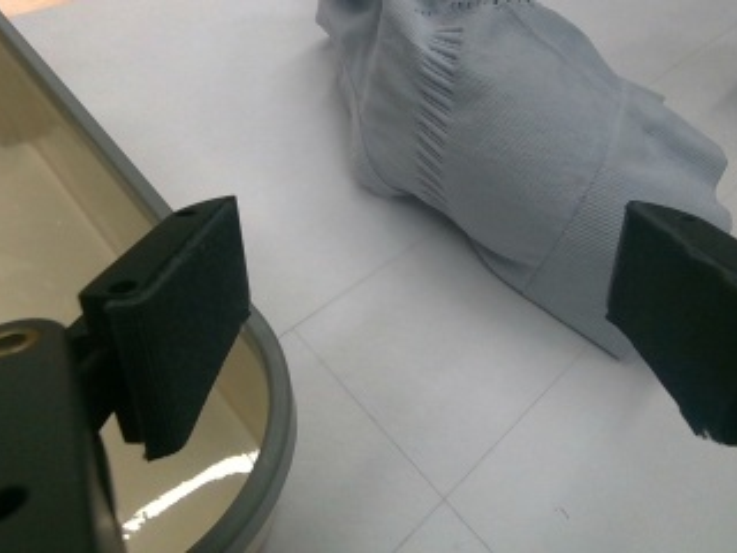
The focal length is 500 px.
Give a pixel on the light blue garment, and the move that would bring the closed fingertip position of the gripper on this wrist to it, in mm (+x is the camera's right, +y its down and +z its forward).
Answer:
(505, 139), offset (43, -49, 87)

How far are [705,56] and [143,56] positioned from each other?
0.423 m

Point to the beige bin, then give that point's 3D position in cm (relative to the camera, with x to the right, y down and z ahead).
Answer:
[81, 231], at (-13.2, -2.1, 23.7)

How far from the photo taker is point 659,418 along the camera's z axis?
205 mm

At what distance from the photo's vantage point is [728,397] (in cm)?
7.3

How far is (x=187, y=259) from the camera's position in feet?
0.278

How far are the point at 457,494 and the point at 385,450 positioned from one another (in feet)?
0.100

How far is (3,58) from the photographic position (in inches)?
7.93

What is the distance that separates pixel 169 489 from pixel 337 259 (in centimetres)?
11.8

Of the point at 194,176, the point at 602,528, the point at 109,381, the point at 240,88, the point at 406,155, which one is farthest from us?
the point at 240,88

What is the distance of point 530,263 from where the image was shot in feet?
0.714

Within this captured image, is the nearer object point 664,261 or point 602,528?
point 664,261

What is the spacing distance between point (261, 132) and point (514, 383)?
0.194 m

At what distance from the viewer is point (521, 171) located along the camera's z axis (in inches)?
7.68

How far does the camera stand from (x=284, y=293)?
227mm

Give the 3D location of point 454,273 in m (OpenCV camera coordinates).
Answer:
(0.042, -0.002, 0.241)

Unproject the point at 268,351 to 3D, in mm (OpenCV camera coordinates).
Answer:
(-22, 17, 112)

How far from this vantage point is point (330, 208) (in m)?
0.259

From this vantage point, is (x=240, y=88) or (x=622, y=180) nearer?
(x=622, y=180)
